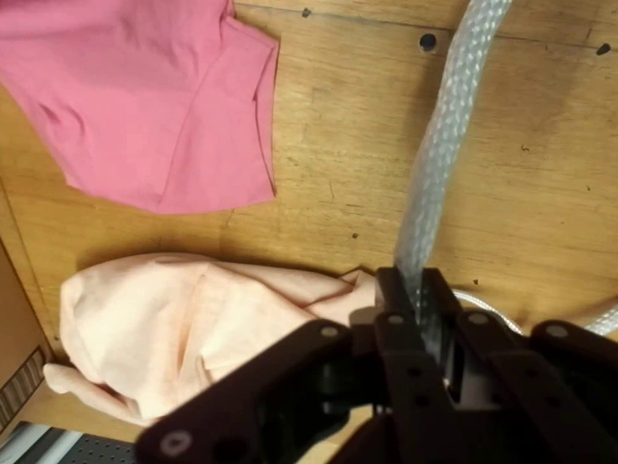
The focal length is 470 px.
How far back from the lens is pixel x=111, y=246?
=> 38cm.
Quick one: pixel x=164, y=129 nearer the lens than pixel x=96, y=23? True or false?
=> False.
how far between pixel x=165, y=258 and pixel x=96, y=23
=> 17cm.
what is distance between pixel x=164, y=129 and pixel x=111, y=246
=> 12cm.
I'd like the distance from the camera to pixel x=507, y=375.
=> 9cm.
